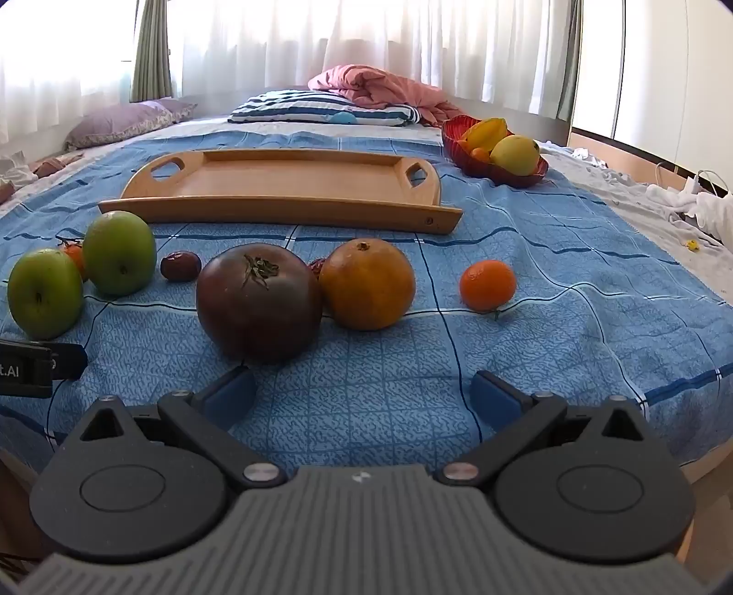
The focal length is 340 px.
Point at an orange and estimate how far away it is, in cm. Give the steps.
Pixel: (487, 286)
Endpoints: (487, 260), (487, 311)
Apparent size = 311 - 260 = 51 px
True size ≈ 3.0 cm
Distance from the camera = focal length * true size / apparent size = 340 * 3.0 / 51 = 20.0 cm
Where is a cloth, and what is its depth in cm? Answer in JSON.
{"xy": [367, 85], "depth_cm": 106.5}
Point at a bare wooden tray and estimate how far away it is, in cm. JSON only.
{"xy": [309, 186], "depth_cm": 38.1}
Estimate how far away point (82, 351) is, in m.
0.131
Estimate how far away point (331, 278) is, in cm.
16.9
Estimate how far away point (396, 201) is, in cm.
36.1
